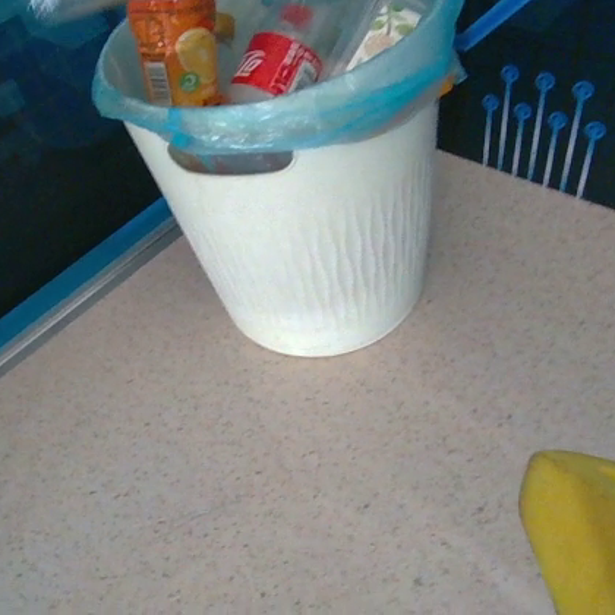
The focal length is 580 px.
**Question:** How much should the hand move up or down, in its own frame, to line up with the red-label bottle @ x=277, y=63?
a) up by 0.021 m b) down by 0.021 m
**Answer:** a

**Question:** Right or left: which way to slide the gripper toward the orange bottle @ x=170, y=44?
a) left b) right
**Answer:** a

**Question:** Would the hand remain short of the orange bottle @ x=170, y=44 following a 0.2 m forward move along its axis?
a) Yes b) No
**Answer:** a

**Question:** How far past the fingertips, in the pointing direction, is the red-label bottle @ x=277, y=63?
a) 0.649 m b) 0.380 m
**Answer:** b

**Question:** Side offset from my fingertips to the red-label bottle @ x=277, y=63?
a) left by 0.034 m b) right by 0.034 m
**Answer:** b

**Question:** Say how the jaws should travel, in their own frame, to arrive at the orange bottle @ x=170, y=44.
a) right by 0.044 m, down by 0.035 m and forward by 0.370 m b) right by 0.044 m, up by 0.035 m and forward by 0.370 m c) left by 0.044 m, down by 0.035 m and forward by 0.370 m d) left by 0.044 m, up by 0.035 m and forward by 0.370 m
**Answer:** d

